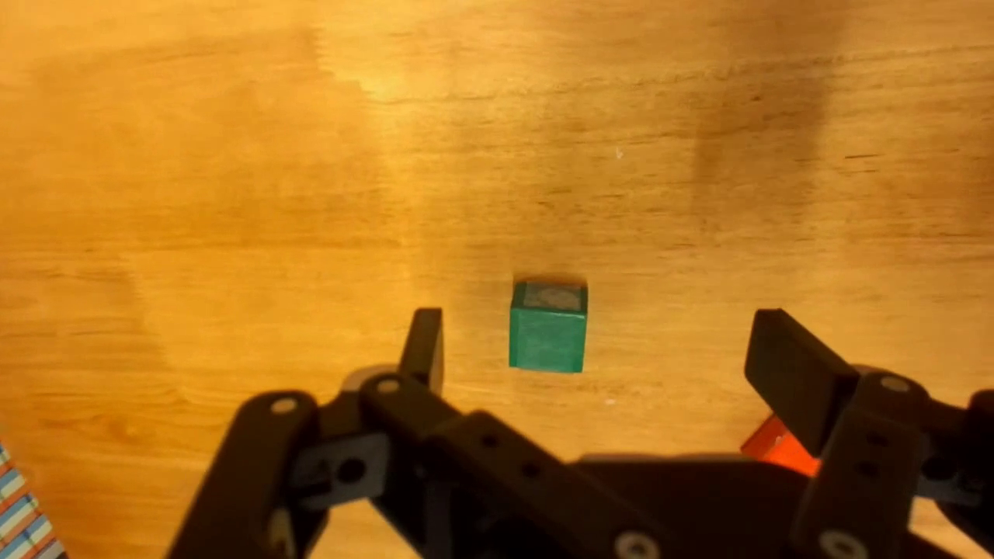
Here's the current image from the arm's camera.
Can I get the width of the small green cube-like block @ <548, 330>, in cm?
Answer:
3.3cm.
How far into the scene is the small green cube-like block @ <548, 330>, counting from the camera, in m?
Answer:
0.248m.
